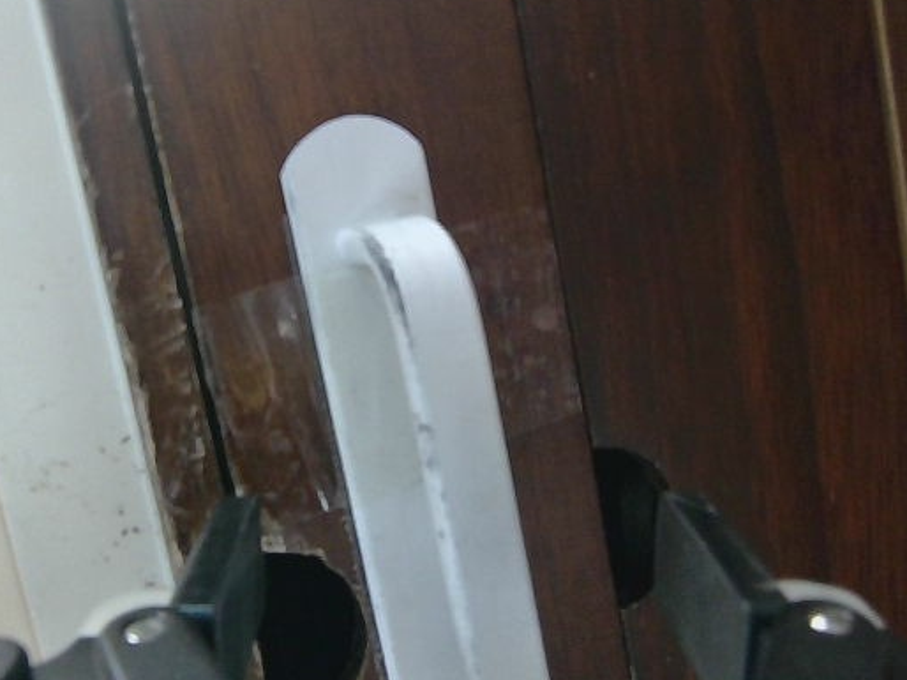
how far sideways is the long white bar handle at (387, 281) from the tool tip

Probably 13 millimetres left.

